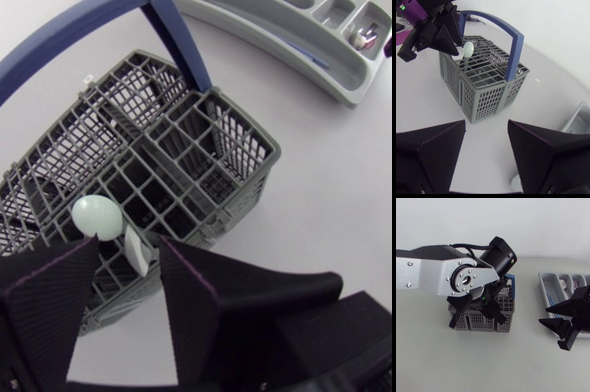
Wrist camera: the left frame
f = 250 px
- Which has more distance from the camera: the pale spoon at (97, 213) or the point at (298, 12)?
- the point at (298, 12)
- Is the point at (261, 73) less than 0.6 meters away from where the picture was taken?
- yes
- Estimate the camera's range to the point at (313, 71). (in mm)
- 239 millimeters
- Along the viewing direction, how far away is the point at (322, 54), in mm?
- 274 millimeters
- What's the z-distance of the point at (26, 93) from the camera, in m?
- 0.374 meters
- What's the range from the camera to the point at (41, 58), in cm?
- 6.6 centimeters
